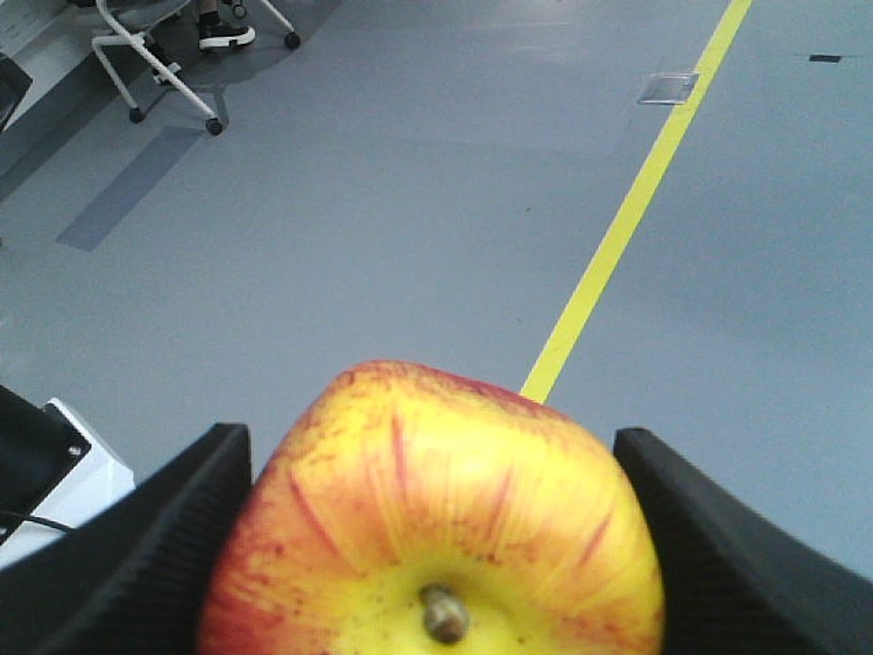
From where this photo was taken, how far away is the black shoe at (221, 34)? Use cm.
Around 281.3 centimeters.
